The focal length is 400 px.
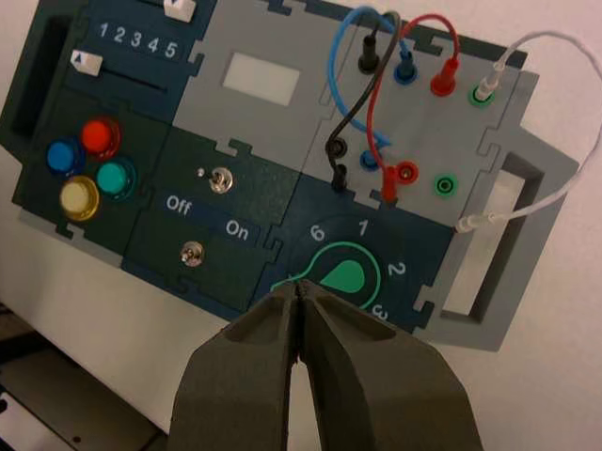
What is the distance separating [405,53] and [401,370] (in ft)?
0.617

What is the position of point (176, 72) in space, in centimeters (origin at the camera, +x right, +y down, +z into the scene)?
(-8.7, -10.7, 27.3)

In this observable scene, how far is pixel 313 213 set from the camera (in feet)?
0.835

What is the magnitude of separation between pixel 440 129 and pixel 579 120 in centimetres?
13.8

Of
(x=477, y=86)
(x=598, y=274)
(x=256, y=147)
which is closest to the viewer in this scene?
(x=477, y=86)

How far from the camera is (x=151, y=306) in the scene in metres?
0.365

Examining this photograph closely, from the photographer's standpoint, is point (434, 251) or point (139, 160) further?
point (139, 160)

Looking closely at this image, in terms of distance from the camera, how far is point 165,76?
10.78 inches

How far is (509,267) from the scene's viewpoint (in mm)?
235

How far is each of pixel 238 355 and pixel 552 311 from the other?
12.19 inches

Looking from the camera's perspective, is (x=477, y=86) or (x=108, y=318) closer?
(x=477, y=86)

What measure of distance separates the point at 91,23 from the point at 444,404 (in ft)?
1.092

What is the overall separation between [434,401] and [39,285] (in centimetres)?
42.8

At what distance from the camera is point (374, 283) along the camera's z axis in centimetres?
22.8

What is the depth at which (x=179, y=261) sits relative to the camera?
0.270m

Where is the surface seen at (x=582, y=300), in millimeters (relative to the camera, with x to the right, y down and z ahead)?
(208, 56, 310)

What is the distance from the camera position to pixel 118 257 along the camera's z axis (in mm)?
278

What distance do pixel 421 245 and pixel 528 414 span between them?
0.589 feet

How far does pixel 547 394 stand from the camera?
1.023 feet

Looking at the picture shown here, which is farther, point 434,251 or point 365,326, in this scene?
point 434,251

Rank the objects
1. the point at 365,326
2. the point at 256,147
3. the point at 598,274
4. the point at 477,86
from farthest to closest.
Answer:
1. the point at 598,274
2. the point at 256,147
3. the point at 477,86
4. the point at 365,326

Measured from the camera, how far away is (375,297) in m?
0.247

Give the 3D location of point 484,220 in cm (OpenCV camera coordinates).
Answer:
(8.8, -0.2, 19.9)
